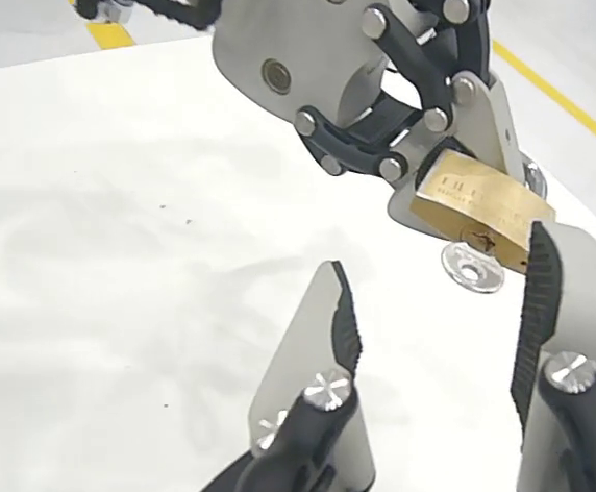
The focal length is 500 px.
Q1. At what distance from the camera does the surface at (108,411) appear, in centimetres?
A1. 31.1 centimetres

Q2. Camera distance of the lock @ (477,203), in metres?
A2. 0.146 metres

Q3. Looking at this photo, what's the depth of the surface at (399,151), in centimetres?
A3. 16.6 centimetres

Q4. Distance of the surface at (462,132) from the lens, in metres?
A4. 0.158 metres

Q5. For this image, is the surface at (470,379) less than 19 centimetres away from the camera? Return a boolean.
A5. false

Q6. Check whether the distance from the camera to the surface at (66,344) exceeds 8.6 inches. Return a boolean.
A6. true

